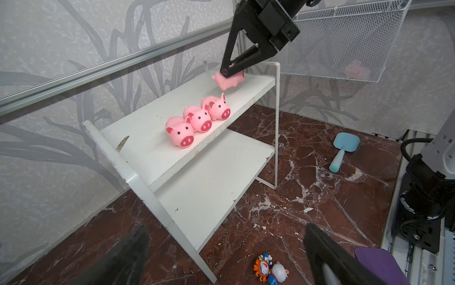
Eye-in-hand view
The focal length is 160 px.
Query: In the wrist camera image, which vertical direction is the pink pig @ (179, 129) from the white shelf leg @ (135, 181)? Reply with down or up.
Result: Up
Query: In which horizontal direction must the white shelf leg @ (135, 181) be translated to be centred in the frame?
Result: Right
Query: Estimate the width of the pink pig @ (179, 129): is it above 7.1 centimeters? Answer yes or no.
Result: No
